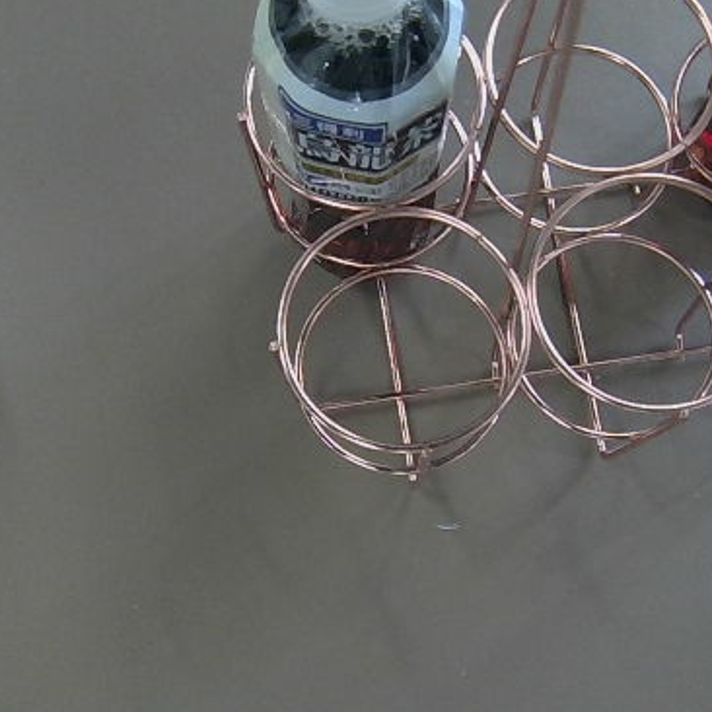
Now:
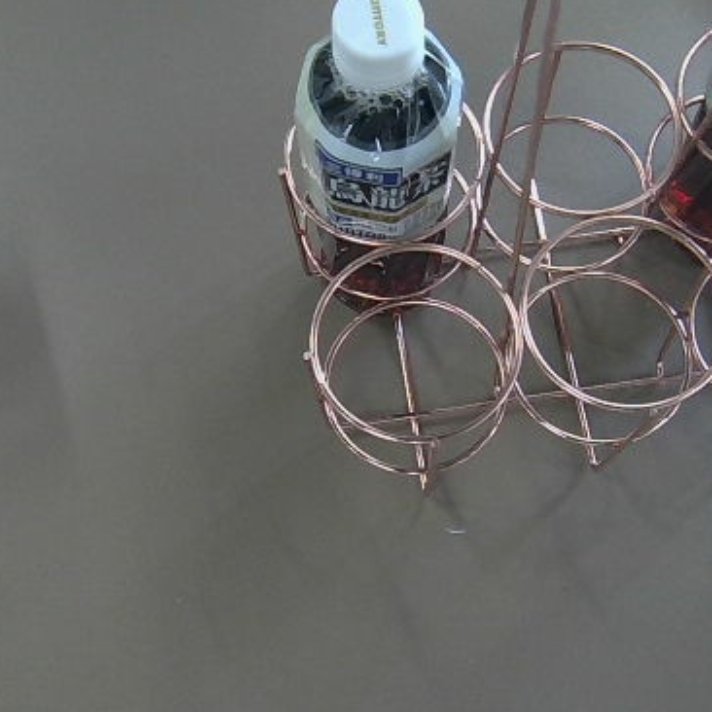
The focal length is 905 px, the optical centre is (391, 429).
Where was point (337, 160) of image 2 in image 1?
[306, 112]
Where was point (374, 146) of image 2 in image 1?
[352, 96]
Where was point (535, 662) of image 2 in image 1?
[536, 674]
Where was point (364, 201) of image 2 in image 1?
[341, 160]
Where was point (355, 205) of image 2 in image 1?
[329, 164]
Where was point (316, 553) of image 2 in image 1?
[290, 553]
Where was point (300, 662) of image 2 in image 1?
[273, 675]
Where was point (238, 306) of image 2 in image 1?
[198, 267]
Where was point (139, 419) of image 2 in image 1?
[86, 399]
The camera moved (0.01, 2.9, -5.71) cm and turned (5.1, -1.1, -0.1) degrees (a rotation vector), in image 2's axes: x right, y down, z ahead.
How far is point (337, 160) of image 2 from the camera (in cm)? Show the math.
Same point in image 1: (306, 112)
Lens distortion: small
With the camera's turn undone = (306, 112) rotated by (-5.1, 1.1, 0.1) degrees = (326, 200)
Disparity in y = 200 - 160 = 40 px
Pixels from centre = 200 - 429 = -229 px
Depth = (focal length · move down - pixels from centre · move ahead) / disparity = (905 · 2.9 - (-229) · (-5.71)) / 40 = (2624.5 - 1307.59) / 40 = 1316.91 / 40 = 32.9 cm
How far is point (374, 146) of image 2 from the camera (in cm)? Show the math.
Same point in image 1: (352, 96)
Lens distortion: small
With the camera's turn undone = (352, 96) rotated by (-5.1, 1.1, 0.1) degrees = (371, 185)
Disparity in y = 185 - 146 = 39 px
Pixels from centre = 185 - 429 = -244 px
Depth = (focal length · move down - pixels from centre · move ahead) / disparity = (905 · 2.9 - (-244) · (-5.71)) / 39 = (2624.5 - 1393.24) / 39 = 1231.26 / 39 = 31.6 cm
